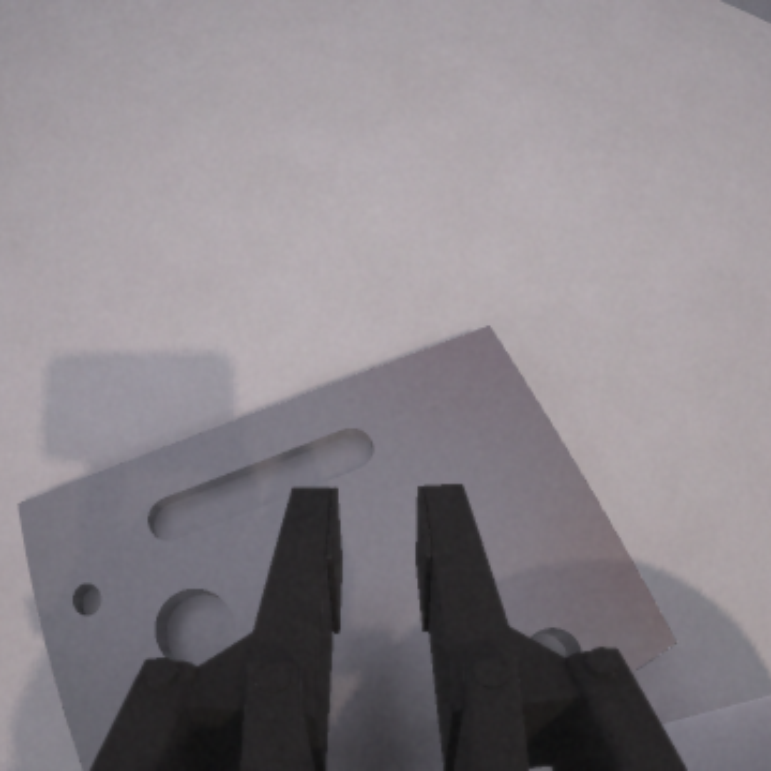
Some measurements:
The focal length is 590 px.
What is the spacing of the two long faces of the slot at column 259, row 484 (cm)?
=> 2 cm
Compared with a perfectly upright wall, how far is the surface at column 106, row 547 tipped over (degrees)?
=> 90 deg
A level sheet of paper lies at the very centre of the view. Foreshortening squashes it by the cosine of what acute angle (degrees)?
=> 30 deg
